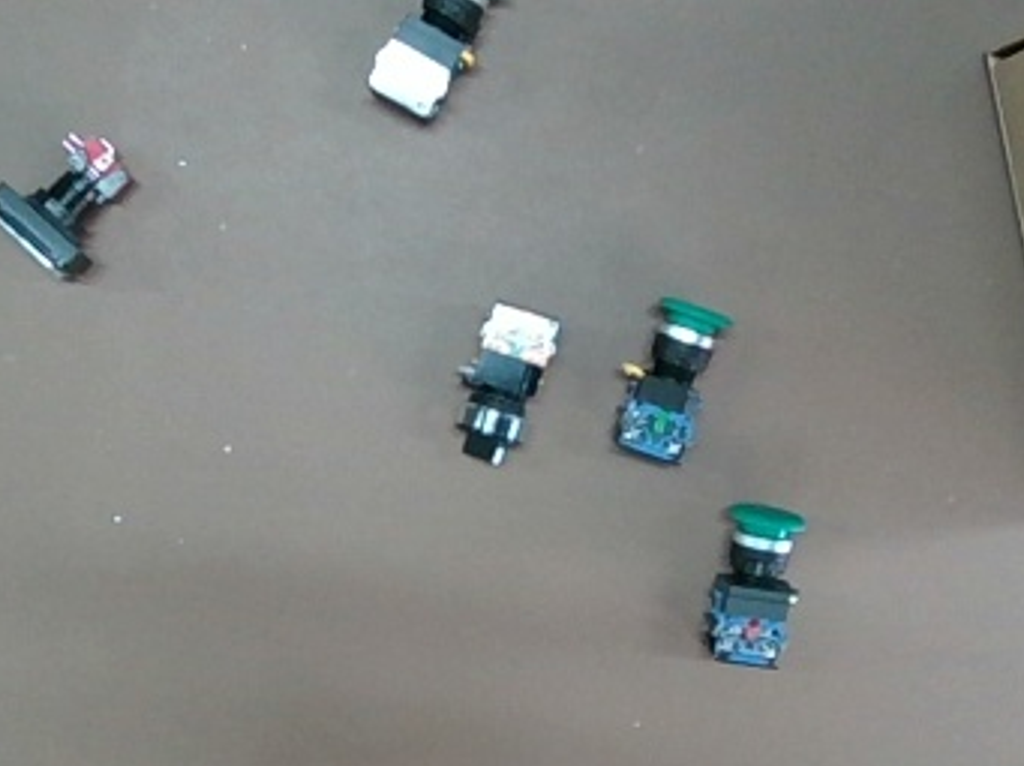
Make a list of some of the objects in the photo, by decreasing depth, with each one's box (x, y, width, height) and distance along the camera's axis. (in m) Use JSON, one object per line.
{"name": "green-topped electronic component", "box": [706, 502, 102, 165], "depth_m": 0.577}
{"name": "green-topped electronic component", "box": [613, 297, 120, 169], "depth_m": 0.573}

